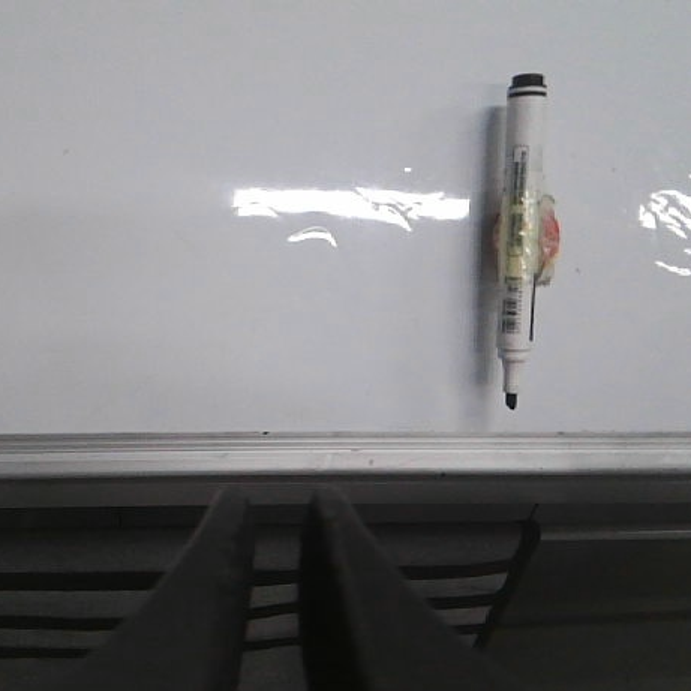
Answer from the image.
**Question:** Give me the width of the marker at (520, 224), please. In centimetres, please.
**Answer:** 1.6 centimetres.

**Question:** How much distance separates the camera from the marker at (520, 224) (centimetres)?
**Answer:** 30.3 centimetres.

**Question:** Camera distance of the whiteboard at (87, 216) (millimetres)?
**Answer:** 311 millimetres.

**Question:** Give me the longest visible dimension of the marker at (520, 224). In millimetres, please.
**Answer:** 139 millimetres.

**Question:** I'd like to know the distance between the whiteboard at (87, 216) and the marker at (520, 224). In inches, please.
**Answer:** 7.1 inches.

